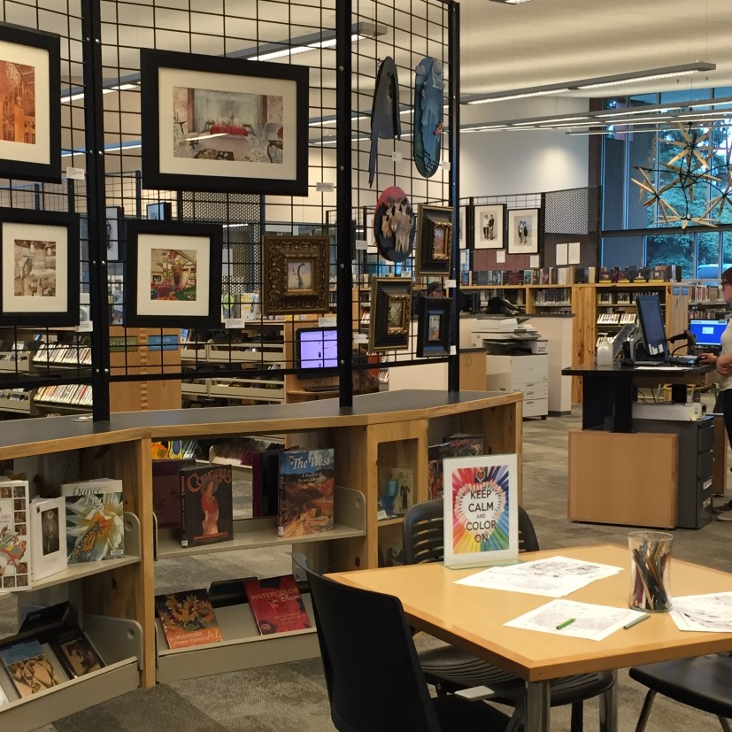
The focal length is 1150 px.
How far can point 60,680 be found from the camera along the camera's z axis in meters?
4.12

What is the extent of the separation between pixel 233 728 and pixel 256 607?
0.89 m

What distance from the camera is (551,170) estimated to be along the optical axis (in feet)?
71.0

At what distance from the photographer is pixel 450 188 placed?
6.03 meters

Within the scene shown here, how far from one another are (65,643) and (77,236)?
1.57 meters

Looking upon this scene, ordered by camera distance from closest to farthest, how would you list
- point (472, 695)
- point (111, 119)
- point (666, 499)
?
point (472, 695), point (666, 499), point (111, 119)

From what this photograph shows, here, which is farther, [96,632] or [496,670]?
[96,632]

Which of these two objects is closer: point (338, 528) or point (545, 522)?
point (338, 528)

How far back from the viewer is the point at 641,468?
25.1ft

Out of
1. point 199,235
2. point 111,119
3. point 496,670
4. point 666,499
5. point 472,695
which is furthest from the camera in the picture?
point 111,119

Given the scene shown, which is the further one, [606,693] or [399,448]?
[399,448]

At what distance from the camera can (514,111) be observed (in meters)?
21.2

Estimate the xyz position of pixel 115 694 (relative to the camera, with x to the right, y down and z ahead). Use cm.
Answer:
(-96, 125, 429)

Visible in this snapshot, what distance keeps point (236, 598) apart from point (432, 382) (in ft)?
24.9

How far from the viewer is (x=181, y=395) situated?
412 inches

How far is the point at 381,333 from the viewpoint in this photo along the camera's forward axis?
18.4 feet

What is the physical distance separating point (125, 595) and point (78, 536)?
0.37 m

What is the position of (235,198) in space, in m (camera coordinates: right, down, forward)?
(-1.42, -1.80, 12.47)

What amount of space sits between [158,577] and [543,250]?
35.2ft

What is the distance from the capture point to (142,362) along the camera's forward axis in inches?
365

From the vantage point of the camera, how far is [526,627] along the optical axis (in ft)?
8.37

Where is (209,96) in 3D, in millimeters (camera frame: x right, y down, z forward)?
(-648, -1112, 4782)

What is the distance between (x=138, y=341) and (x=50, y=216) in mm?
4869
